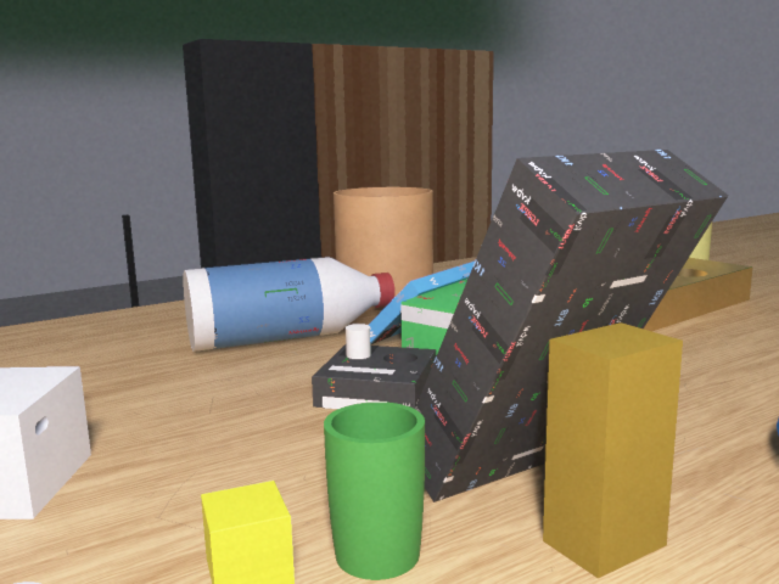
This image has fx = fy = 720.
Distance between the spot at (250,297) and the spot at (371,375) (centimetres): 14.9 cm
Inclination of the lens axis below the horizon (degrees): 13°
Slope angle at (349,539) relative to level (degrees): 86°
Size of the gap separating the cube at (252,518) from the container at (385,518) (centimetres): 1.7 cm
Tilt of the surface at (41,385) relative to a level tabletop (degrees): 0°
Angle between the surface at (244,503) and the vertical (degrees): 90°
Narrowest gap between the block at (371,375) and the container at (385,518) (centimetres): 12.6 cm
